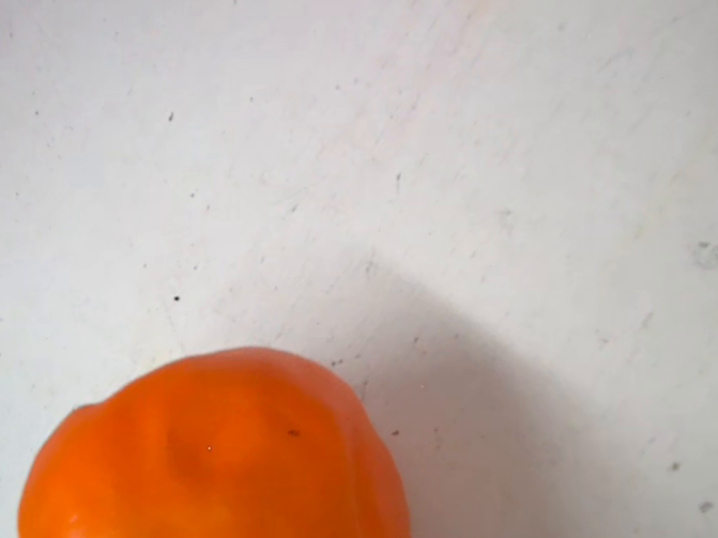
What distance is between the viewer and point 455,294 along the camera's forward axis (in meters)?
0.163

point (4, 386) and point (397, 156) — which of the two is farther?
point (4, 386)

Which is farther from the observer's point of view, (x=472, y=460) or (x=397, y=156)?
(x=397, y=156)

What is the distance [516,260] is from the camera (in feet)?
0.525

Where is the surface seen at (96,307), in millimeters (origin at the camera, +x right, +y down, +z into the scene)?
(-82, 11, 214)

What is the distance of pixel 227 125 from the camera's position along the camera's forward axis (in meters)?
0.211

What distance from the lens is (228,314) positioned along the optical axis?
0.624 ft

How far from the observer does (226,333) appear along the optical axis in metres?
0.189

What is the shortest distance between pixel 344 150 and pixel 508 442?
0.266 feet

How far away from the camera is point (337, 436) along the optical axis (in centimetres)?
11.2

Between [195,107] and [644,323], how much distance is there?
13.9 centimetres

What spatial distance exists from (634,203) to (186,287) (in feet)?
0.374

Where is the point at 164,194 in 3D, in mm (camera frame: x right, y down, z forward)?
(-59, -20, 215)

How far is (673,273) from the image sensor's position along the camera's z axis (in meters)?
0.145

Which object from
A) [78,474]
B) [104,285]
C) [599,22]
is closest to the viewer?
[78,474]

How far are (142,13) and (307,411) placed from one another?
0.177 metres

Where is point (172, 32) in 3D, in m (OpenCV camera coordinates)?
(-0.060, -0.068, 0.234)

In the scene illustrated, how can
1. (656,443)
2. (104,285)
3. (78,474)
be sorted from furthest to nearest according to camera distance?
1. (104,285)
2. (656,443)
3. (78,474)

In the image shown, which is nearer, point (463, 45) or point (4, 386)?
point (463, 45)

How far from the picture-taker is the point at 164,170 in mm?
218

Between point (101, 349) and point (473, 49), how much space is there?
12.7 centimetres

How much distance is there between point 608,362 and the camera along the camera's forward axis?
145mm

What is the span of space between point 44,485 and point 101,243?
12.7 centimetres
